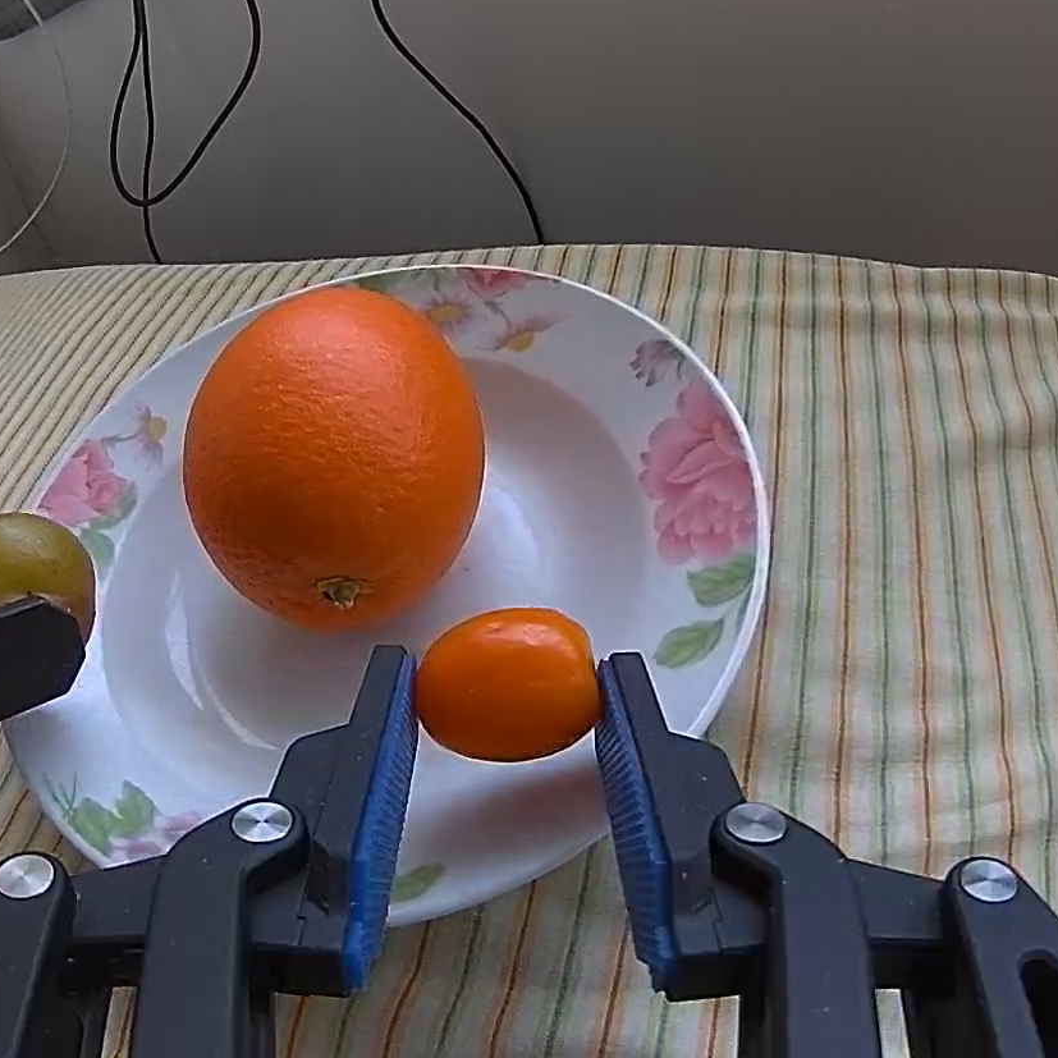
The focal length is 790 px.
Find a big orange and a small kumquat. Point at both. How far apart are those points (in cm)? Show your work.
Big orange: pixel (333, 454), depth ≈ 14.0 cm
Small kumquat: pixel (509, 686), depth ≈ 11.0 cm
Gap across the image ≈ 4.6 cm
Depth gap = 14.0 − 11.0 = 3.0 cm
Distance = √(gap across the image² + depth gap²) = √(4.6² + 3.0²) = 5.5 cm
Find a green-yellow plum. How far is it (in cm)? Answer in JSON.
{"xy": [21, 568], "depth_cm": 12.5}
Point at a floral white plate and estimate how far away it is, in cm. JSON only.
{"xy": [621, 422], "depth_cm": 18.6}
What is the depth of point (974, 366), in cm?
20.3
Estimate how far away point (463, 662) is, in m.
0.113
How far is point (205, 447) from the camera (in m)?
0.149
